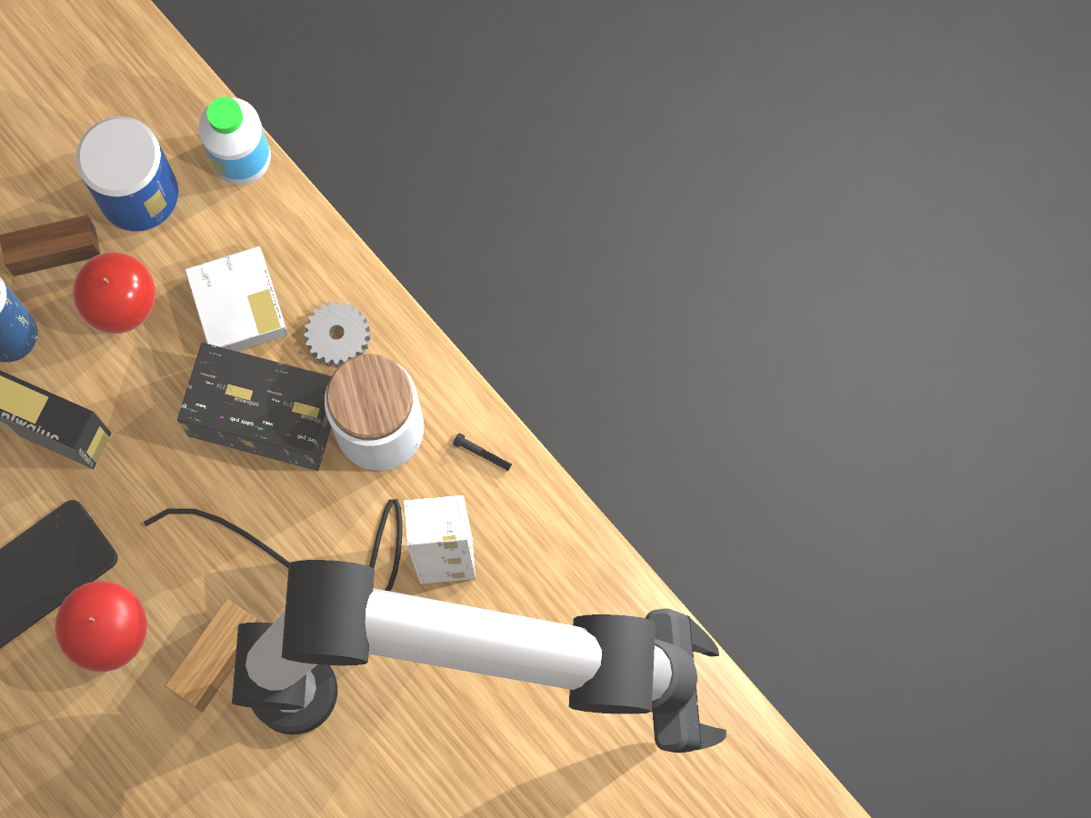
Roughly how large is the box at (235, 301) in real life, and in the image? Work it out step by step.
Real size ≈ 8.6 cm
Opposite edges: (222, 257), (249, 346)
Size in the image = √((249 − 222)² + (346 − 257)²) = 93 px
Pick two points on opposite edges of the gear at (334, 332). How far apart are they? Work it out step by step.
Real size ≈ 5.8 cm
Opposite edges: (307, 347), (364, 317)
Size in the image = √((364 − 307)² + (347 − 317)²) = 64 px
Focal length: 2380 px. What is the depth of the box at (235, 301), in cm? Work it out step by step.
Depth = focal length × real size ÷ size in the image = 2380 × 8.6 ÷ 93 = 220.1 cm
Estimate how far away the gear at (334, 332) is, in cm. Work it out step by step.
Depth = focal length × real size ÷ size in the image = 2380 × 5.8 ÷ 64 = 215.7 cm
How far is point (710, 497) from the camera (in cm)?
287.1
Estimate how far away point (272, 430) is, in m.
2.072
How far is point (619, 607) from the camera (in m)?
2.102
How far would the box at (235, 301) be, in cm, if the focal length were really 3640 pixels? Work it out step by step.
Depth = focal length × real size ÷ size in the image = 3640 × 8.6 ÷ 93 = 336.6 cm
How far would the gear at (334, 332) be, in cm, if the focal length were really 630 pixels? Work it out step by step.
Depth = focal length × real size ÷ size in the image = 630 × 5.8 ÷ 64 = 57.1 cm
